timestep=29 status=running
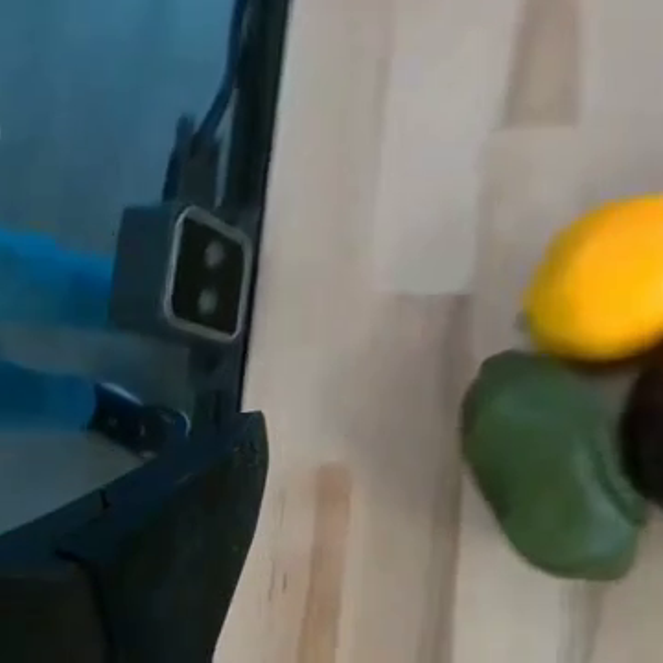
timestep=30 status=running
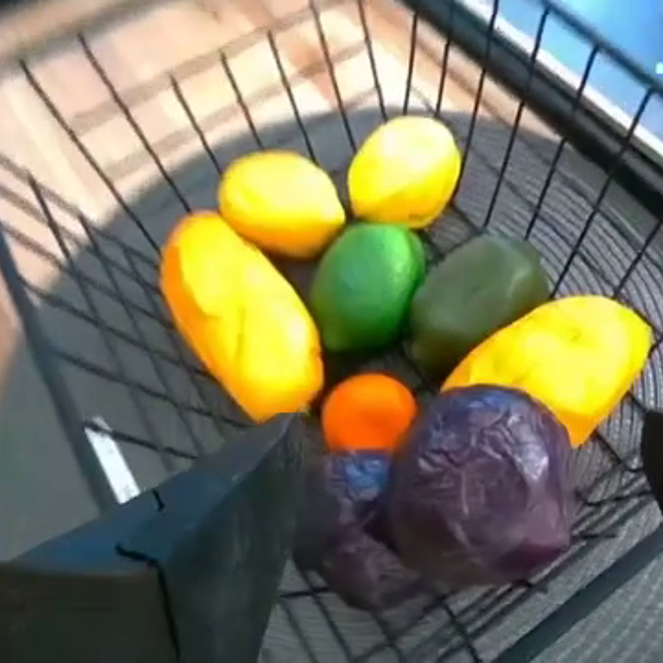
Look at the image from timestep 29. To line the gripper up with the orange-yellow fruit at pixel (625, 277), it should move 5.0 centimeters to the right and 0.9 centimeters up.
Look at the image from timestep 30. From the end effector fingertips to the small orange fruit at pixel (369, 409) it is 15.4 centimeters.
